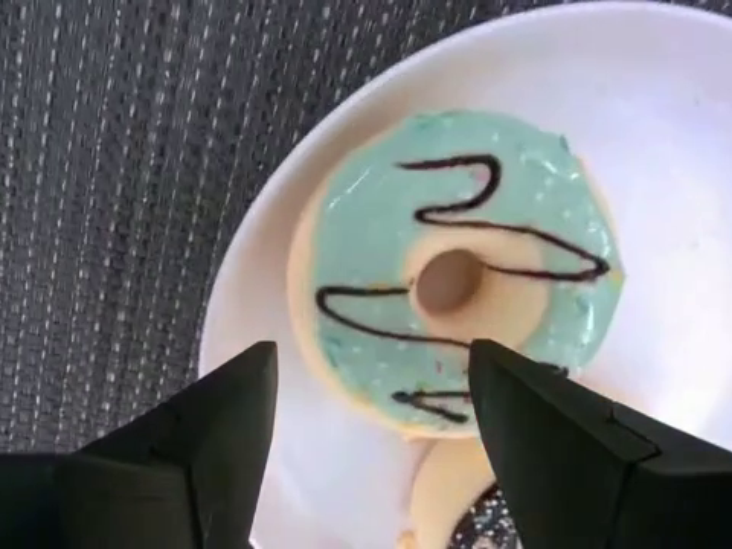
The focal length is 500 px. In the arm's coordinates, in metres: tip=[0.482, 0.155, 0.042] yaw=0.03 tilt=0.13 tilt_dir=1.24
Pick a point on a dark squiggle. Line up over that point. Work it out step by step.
Dark squiggle: at (548, 275)
Where the gripper would land: (374, 355)
Gap right in the image ≈ 0.040 m
Gap up in the image ≈ 0.019 m
Image right, in the arm's axes = (cos(yaw), sin(yaw)) = (cos(0.03), sin(0.03)) = (1.000, 0.030)
Image up, in the arm's axes = (-sin(yaw), cos(yaw)) = (-0.030, 1.000)
Move = gap right × image right + gap up × image up = 0.040 × (1.000, 0.030) + 0.019 × (-0.030, 1.000) = (0.039, 0.020) m
New position = tip + move = (0.482, 0.155) + (0.039, 0.020) = (0.521, 0.175) m
Length of the move = √(0.039² + 0.020²) = 0.044 m
Lined up before moving (within 0.02 m)? 0.044 ≥ 0.02, so no
